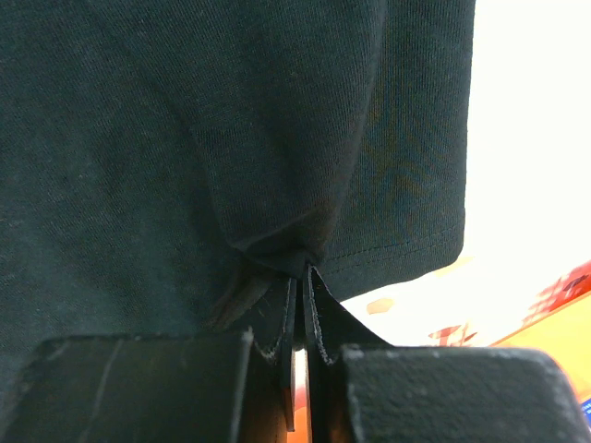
how far the surface at x=529, y=311 from the surface at x=162, y=272 -> 0.275 meters
how far the surface at x=324, y=123 from the surface at x=530, y=118 -> 0.096 meters
how far the surface at x=7, y=261 from the surface at x=366, y=220 -> 0.116 meters
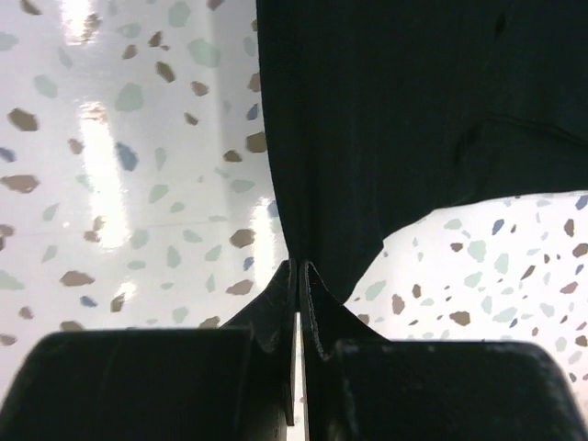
how far the surface at x=520, y=414 from the surface at x=439, y=78 -> 0.270 meters
how far the surface at x=137, y=186 from the surface at x=500, y=87 -> 0.272 meters
how far the surface at x=50, y=242 from the surface at x=559, y=113 -> 0.385 meters
